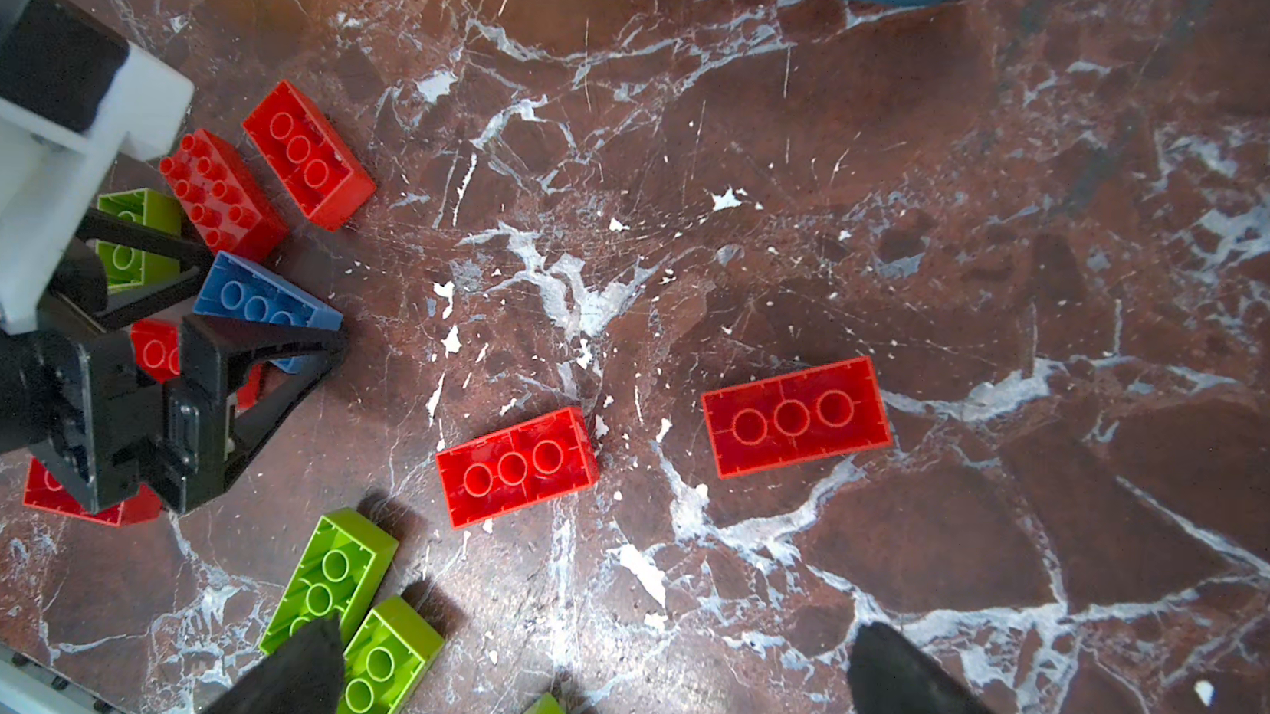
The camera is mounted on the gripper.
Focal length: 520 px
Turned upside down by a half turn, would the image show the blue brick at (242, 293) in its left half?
No.
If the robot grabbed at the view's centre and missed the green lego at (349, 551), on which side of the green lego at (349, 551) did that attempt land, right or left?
Right.
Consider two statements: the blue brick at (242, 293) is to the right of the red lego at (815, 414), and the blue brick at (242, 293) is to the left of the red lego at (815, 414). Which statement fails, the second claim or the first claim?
The first claim.
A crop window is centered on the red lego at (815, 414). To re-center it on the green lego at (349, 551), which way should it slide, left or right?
Left.
